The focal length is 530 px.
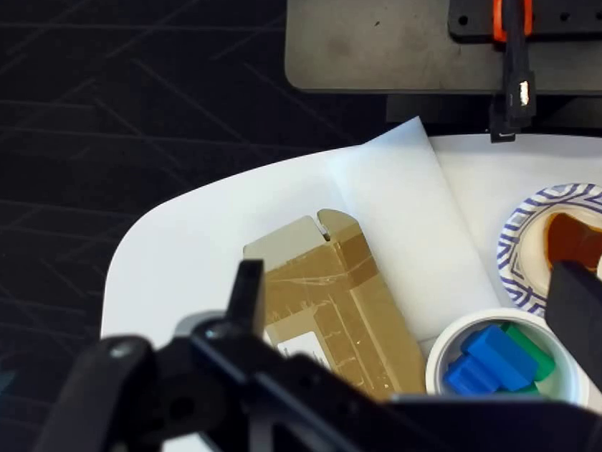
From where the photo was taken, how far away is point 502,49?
17.21 inches

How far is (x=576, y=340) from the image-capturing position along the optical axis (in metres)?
0.14

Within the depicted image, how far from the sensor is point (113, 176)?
4.880 ft

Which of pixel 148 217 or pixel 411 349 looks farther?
pixel 148 217

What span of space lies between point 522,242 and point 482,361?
133mm

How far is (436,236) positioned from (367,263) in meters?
0.09

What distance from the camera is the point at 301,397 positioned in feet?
0.29

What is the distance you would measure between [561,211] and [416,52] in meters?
0.23

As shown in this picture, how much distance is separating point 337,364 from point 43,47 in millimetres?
1413

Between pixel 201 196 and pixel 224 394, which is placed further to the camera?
pixel 201 196

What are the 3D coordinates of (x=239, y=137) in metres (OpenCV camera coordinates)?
(-0.164, -0.234, 1.387)

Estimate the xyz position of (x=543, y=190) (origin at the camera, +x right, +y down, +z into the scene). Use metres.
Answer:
(0.250, -0.037, 0.539)

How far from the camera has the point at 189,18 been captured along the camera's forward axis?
1.40m

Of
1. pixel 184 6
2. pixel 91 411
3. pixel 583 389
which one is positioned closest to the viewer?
pixel 91 411

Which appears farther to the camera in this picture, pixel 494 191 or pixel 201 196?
pixel 201 196

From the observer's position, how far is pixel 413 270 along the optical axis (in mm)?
597

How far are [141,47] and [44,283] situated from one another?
74.1cm

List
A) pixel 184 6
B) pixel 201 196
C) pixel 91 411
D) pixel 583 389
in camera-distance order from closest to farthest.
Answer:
pixel 91 411
pixel 583 389
pixel 201 196
pixel 184 6

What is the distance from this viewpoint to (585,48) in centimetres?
42.6

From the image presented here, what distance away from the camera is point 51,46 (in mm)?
1520

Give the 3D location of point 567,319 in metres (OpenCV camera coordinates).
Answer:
(0.075, 0.026, 0.148)

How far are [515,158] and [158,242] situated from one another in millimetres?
439

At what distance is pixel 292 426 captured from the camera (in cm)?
8.7
